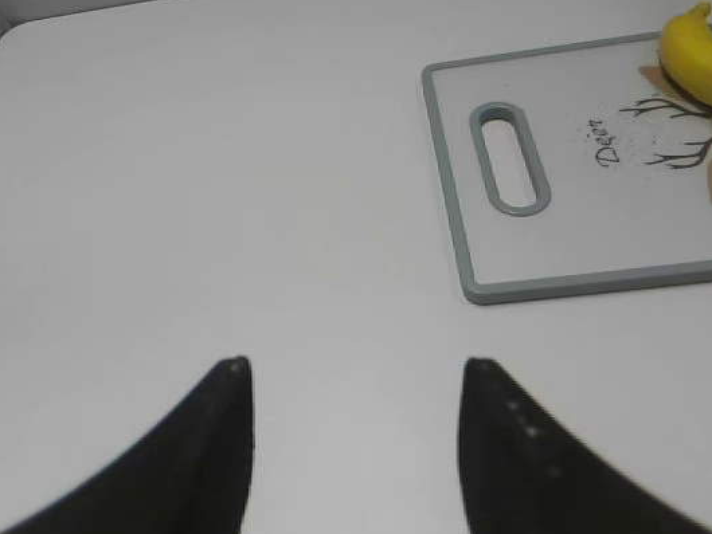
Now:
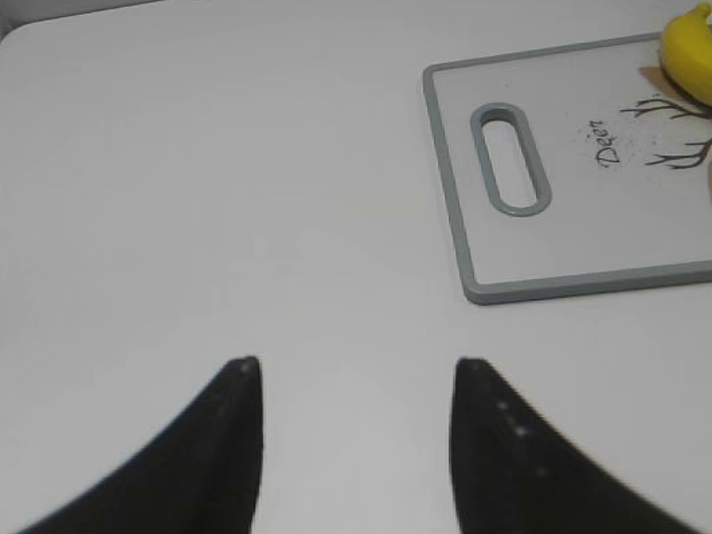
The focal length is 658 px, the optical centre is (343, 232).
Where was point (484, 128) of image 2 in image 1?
[483, 127]
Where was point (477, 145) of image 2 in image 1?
[476, 145]
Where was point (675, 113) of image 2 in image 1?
[674, 112]
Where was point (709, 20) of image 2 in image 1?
[709, 19]
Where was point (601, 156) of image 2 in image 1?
[600, 155]
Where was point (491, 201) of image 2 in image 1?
[490, 201]
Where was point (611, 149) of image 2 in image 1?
[611, 149]
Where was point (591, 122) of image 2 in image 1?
[591, 122]
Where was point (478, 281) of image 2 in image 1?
[478, 280]
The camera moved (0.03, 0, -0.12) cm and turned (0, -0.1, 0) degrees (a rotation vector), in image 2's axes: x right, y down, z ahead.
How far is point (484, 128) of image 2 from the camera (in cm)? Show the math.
Match in image 1: (483, 127)
Lens distortion: small
Without the rotation = (483, 127) rotated by (0, 0.1, 0) degrees = (484, 127)
Parallax in y = 127 − 128 = -1 px, too small to triangulate
Depth by eye ≈ 48.1 cm
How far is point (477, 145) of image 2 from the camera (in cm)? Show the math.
Match in image 1: (476, 145)
Lens distortion: small
Without the rotation = (476, 145) rotated by (0, 0.1, 0) degrees = (477, 145)
Parallax in x = 477 − 477 = 0 px, too small to triangulate
Depth by eye ≈ 46.6 cm
